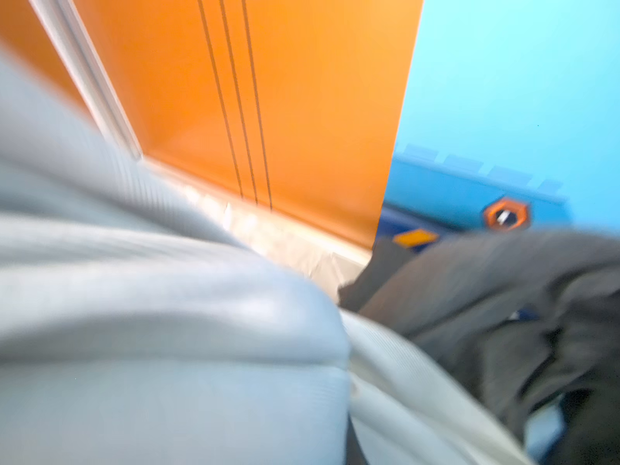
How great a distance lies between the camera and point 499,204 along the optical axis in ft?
0.92

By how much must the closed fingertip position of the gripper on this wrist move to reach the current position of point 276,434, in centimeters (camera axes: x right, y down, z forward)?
(-0.8, -0.4, -3.4)

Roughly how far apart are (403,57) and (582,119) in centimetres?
15.6

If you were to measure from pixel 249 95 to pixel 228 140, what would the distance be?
0.10 metres

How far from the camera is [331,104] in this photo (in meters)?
0.32

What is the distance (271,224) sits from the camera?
0.44 metres

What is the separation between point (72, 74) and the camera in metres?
0.51

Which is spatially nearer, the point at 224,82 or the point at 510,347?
the point at 510,347

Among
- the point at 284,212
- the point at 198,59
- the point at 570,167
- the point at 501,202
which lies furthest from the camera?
the point at 284,212

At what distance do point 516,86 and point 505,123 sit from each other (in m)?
0.03

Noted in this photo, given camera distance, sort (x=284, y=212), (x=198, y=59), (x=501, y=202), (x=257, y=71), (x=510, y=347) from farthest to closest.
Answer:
(x=284, y=212) → (x=198, y=59) → (x=257, y=71) → (x=501, y=202) → (x=510, y=347)

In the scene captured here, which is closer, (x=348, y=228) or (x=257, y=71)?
(x=257, y=71)

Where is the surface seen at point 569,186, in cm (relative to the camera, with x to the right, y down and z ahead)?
(24.4, -4.0, 24.0)

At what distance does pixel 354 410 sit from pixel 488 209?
27.2 centimetres

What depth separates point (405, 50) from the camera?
24.4 cm

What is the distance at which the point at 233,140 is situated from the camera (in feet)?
1.45

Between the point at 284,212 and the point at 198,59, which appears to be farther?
the point at 284,212

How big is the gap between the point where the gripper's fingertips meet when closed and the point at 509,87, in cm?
27.0

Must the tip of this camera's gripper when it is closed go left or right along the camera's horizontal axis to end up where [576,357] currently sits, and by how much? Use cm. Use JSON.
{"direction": "right", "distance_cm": 18.2}

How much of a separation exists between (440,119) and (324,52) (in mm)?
142

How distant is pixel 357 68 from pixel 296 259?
0.24 metres

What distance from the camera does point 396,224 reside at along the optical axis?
36.9 cm

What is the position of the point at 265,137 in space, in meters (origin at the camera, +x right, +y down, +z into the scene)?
(-0.069, -0.139, 0.402)

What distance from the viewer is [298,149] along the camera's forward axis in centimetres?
38.2

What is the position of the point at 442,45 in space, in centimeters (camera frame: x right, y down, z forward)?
(11.9, -15.7, 22.7)

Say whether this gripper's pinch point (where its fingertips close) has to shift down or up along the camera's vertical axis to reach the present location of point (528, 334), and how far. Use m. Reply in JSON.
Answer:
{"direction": "down", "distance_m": 0.021}

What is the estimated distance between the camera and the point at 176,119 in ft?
1.60
